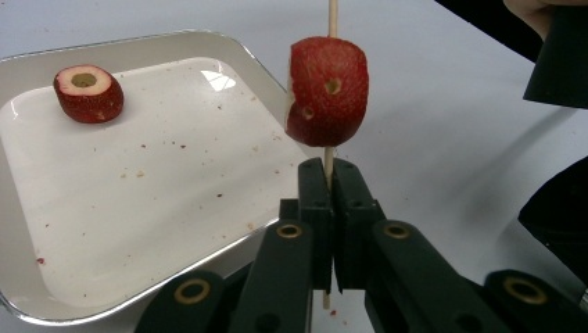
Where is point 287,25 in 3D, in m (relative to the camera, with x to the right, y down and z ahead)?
(-0.006, -0.130, 0.277)

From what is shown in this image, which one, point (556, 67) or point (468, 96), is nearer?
point (556, 67)

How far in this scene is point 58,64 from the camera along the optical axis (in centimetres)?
17.0

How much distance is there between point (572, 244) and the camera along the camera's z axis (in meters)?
0.141

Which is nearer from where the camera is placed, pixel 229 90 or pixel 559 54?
pixel 559 54

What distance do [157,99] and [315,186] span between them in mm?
139

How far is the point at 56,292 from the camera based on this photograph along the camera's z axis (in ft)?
0.375

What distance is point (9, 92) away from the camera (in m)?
0.159

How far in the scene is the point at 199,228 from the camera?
0.141 m

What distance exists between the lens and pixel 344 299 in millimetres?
136

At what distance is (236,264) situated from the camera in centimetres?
13.7

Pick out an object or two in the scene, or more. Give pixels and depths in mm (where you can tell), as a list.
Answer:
- white tray (139, 229): 135 mm
- thin wooden skewer (327, 161)

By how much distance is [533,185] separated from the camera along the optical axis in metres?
0.217

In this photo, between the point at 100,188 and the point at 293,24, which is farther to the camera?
the point at 293,24

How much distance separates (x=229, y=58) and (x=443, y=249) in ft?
0.607

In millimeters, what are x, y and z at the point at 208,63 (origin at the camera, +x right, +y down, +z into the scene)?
(-61, -74, 215)

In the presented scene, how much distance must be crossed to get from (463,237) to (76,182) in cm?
20.8

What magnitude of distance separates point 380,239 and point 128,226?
11.6cm
